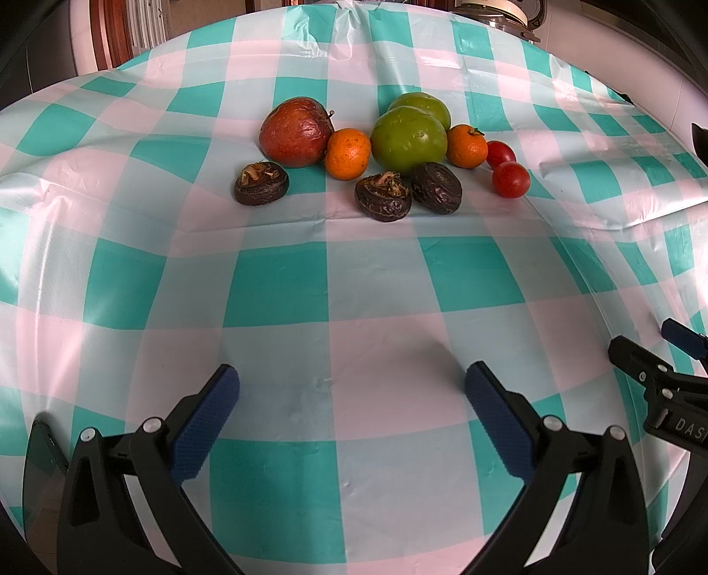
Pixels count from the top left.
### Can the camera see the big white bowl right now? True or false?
False.

### Point to the checked tablecloth. Not visible? Then just say 'unknown'.
(354, 283)

### Estimate depth: the spot at pixel (375, 415). A rough figure will do. Spell it out.
Ten centimetres.

